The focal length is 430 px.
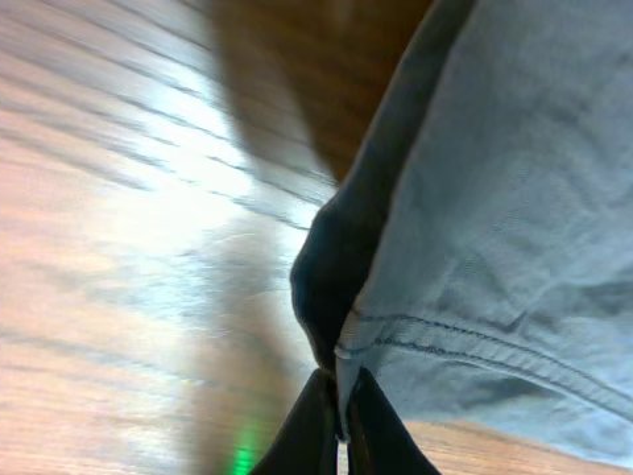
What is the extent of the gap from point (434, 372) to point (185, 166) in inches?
4.44

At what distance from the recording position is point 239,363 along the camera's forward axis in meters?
0.16

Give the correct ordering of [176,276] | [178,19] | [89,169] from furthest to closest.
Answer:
1. [176,276]
2. [89,169]
3. [178,19]

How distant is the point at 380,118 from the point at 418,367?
9.4 centimetres

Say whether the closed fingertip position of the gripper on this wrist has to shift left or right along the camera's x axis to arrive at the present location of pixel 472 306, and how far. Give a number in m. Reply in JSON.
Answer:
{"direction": "right", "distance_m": 0.047}

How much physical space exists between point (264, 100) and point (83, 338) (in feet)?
0.34

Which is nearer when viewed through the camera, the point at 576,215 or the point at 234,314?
the point at 576,215

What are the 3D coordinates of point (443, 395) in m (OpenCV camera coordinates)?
(0.050, 0.062, 0.166)

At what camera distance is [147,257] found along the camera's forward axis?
0.13 metres

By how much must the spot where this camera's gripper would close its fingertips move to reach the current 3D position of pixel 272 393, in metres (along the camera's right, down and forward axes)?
(-0.022, 0.028, 0.076)

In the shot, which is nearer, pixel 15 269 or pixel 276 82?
pixel 276 82

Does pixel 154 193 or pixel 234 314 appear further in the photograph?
pixel 234 314

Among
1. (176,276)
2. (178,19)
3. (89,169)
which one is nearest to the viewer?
(178,19)

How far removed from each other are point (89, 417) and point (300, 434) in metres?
0.15

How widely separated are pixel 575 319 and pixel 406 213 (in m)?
0.08

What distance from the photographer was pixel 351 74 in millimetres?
98

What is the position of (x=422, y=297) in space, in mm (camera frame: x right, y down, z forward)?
(34, 19, 134)

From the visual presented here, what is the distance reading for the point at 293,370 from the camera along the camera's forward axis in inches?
6.40

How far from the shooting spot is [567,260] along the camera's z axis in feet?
0.42

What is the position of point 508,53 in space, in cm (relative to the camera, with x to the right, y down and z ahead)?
(4.4, -4.2, 9.6)

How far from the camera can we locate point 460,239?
4.89 inches

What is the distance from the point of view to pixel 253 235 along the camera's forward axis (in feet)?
0.41

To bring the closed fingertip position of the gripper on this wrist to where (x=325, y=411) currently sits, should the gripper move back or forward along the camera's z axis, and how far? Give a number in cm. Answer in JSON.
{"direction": "back", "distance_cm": 2.3}

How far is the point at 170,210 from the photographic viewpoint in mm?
119

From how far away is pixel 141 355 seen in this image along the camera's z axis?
15.5 centimetres

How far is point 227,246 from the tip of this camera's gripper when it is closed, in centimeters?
5.4

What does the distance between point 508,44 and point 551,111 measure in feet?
0.07
